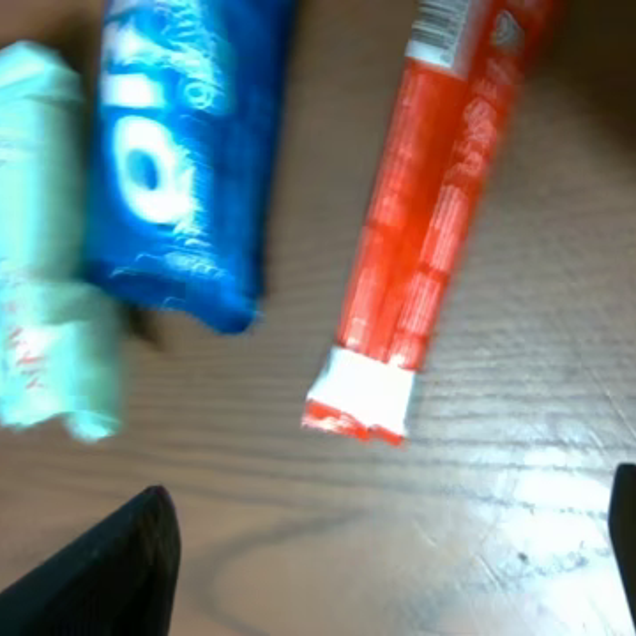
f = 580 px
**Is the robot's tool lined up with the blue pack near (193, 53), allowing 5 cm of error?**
Nope

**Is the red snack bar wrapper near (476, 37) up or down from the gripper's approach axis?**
up

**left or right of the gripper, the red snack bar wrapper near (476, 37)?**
right

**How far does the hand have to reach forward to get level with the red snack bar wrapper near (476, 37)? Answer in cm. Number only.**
9.0

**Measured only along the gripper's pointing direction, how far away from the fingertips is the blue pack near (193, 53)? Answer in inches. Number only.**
3.3

